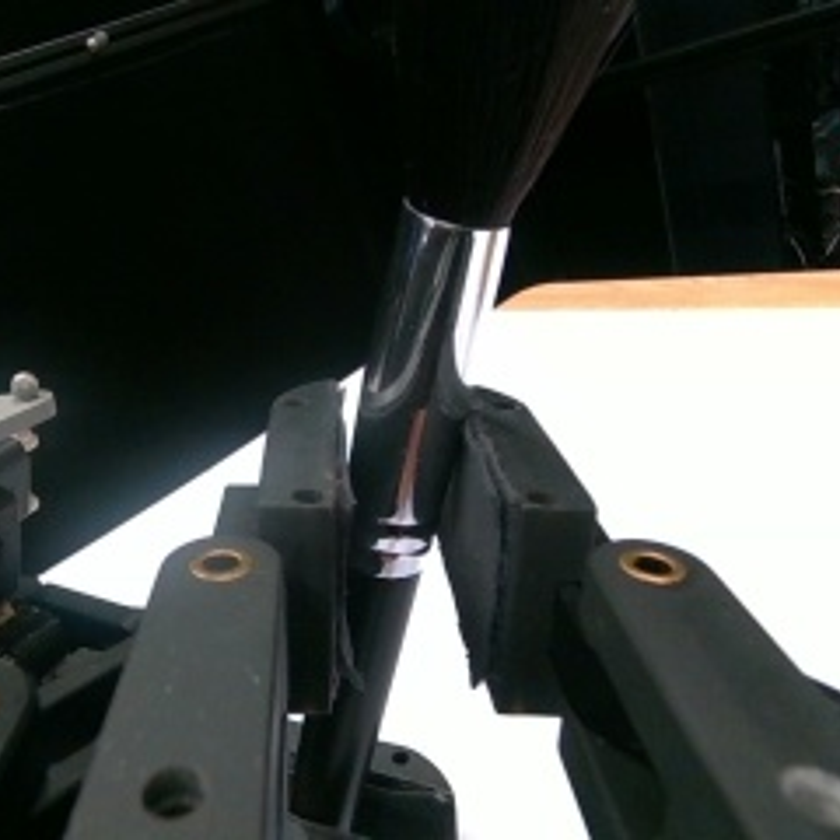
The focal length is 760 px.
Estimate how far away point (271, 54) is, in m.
1.272
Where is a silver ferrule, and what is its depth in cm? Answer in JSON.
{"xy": [449, 253], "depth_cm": 8.2}
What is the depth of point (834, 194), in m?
1.626
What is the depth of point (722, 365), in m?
0.386
